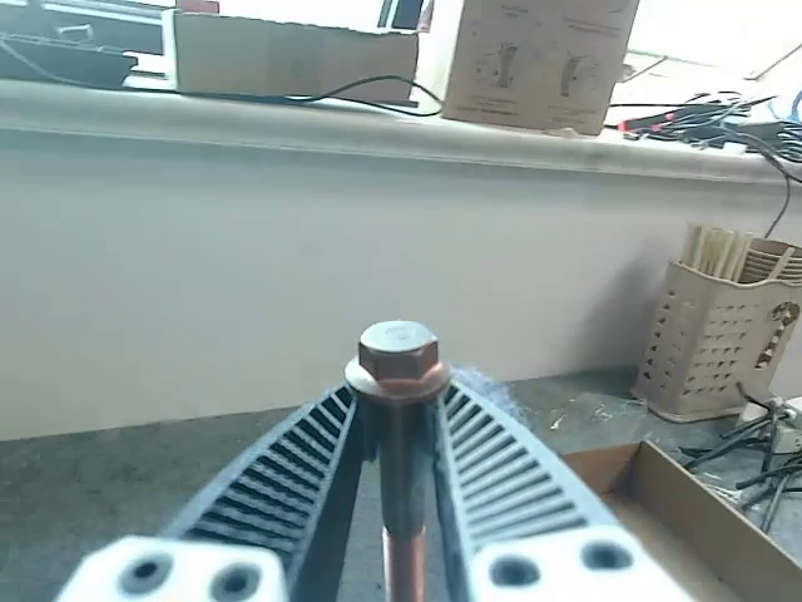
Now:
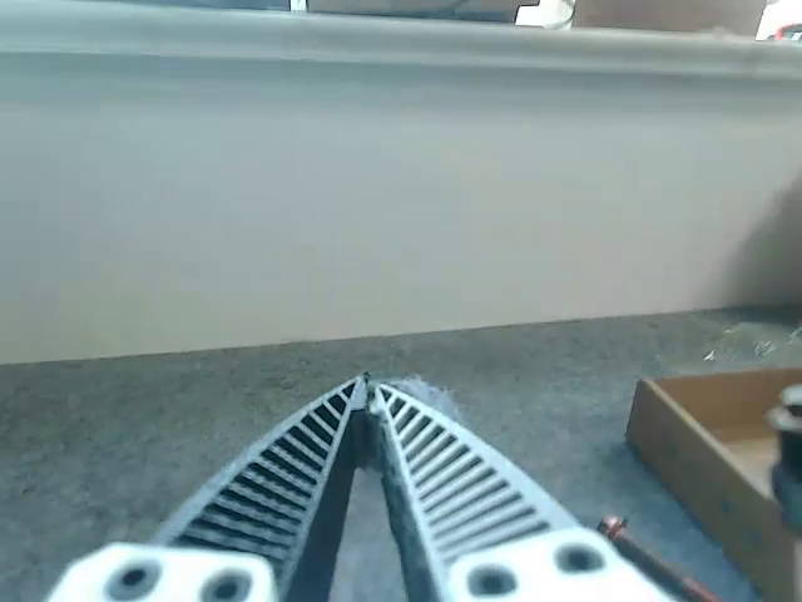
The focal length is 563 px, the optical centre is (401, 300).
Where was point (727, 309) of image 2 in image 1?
[572, 375]
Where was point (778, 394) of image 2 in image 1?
[611, 467]
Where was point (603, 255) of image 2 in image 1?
[467, 326]
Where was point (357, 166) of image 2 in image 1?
[228, 238]
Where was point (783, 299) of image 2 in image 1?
[621, 364]
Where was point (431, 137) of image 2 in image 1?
[305, 213]
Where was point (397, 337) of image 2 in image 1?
[266, 408]
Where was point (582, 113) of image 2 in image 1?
[448, 199]
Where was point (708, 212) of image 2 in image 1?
[558, 289]
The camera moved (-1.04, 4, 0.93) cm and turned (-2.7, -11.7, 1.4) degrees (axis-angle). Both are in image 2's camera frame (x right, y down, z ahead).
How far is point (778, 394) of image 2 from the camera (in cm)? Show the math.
Match in image 1: (611, 467)
Lens distortion: small
Corrected for the turn = (611, 467) rotated by (2.7, 11.7, -1.4) degrees = (755, 447)
Parallax in y = 447 − 394 = 53 px
Pixels from centre = 447 − 300 = 147 px
Depth = (focal length × move down − pixels from centre × move ahead) / parallax = (563 × 4 − 147 × 0.93) / 53 = (2252 − 136.71) / 53 = 2115.29 / 53 = 39.9 cm
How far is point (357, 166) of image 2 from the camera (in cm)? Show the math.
Match in image 1: (228, 238)
Lens distortion: small
Corrected for the turn = (228, 238) rotated by (2.7, 11.7, -1.4) degrees = (346, 217)
Parallax in y = 217 − 166 = 51 px
Pixels from centre = 217 − 300 = -83 px
Depth = (focal length × move down − pixels from centre × move ahead) / parallax = (563 × 4 − (-83) × 0.93) / 51 = (2252 − (-77.19)) / 51 = 2329.19 / 51 = 45.7 cm
